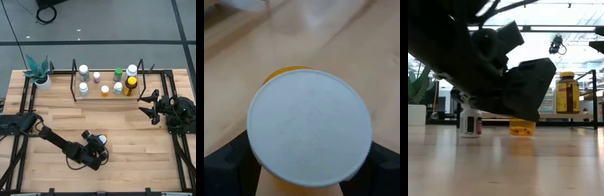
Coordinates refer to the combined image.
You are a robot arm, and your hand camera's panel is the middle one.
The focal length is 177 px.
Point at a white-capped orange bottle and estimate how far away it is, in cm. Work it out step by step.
Pixel: (308, 128)
Endpoints: (253, 100), (366, 156)
Apparent size = √((366 - 253)² + (156 - 100)²) = 126 px
True size ≈ 4.3 cm
Depth = focal length × true size / apparent size = 177 × 4.3 / 126 = 6.0 cm
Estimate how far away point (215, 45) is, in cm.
25.6
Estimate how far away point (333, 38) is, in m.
0.24
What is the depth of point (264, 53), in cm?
23.2
